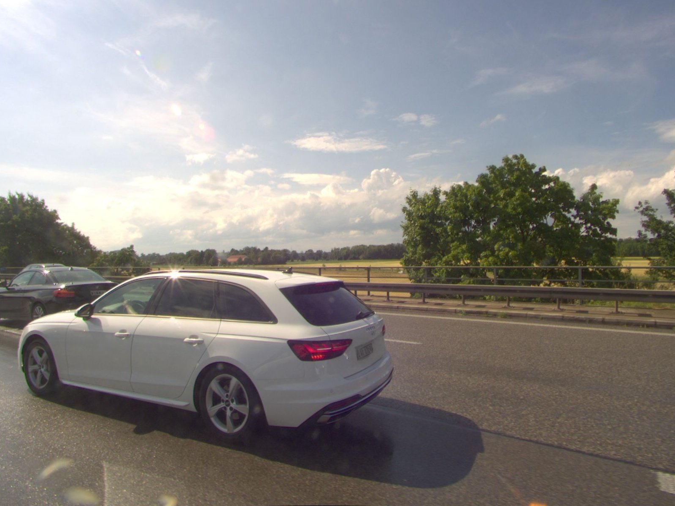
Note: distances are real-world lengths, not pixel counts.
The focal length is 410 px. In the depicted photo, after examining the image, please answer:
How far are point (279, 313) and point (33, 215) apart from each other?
1976 inches

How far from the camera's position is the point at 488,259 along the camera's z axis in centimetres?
1855

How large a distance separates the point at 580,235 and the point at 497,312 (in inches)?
456

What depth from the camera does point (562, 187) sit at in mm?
20510

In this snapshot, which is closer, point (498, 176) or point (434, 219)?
point (498, 176)

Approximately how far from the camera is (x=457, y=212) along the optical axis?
1971 cm

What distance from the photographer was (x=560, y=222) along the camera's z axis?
22.6m

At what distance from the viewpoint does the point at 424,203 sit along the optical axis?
21.9 meters

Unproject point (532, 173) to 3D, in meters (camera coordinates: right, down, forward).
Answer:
(8.91, -3.49, 19.49)

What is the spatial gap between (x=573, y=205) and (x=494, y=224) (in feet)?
15.9

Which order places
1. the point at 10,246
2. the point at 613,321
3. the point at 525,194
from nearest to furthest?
1. the point at 613,321
2. the point at 525,194
3. the point at 10,246

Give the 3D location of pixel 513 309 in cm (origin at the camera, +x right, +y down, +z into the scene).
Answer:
(513, 160, 1235)

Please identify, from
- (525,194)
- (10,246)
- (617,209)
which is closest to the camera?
(525,194)

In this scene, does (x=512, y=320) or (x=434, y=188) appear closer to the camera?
(x=512, y=320)

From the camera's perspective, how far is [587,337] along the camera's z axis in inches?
330

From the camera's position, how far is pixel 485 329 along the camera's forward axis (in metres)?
9.32

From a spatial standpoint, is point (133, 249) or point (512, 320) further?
point (133, 249)

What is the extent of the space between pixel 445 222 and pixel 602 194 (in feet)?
24.6

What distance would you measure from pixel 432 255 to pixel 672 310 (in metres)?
10.8

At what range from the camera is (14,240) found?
1709 inches

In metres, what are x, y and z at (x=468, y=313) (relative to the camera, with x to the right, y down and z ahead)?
(3.85, 1.71, 12.44)

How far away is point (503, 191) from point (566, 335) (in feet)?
38.7

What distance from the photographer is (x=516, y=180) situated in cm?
1901
